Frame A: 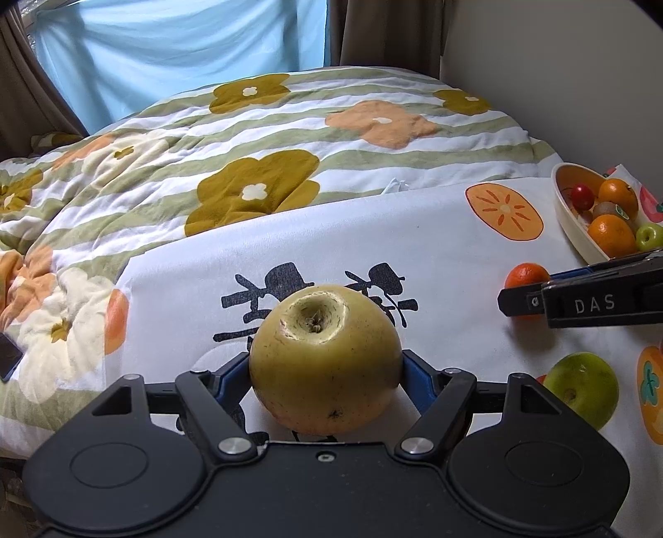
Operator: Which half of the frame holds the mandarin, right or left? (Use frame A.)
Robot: right
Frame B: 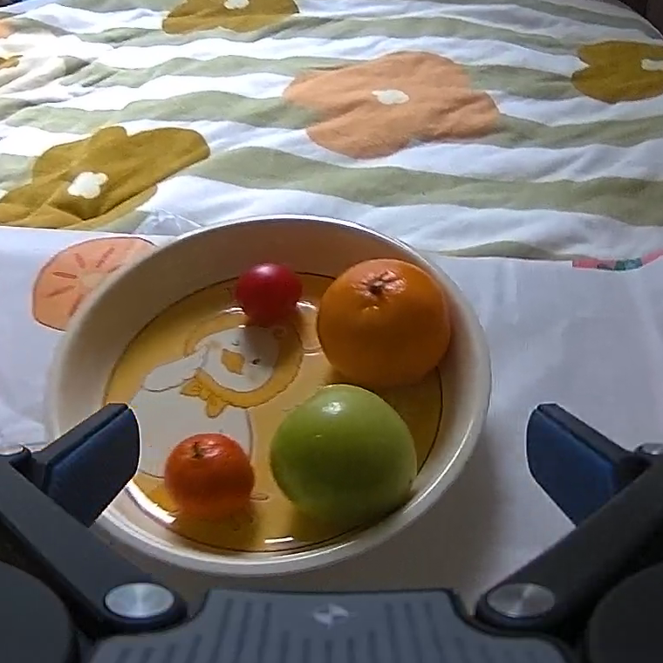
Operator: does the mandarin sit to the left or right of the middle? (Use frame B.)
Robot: left
